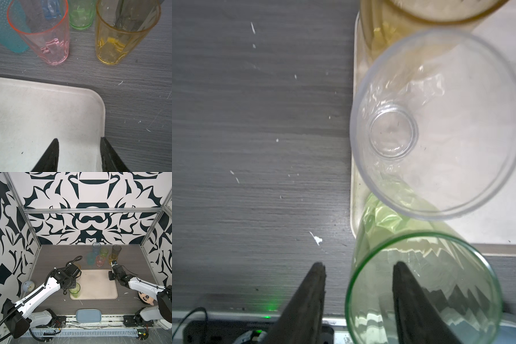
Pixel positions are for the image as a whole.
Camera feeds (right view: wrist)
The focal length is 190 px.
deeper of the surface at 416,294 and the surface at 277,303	the surface at 277,303
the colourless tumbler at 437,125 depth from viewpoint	9 inches
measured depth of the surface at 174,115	9 inches
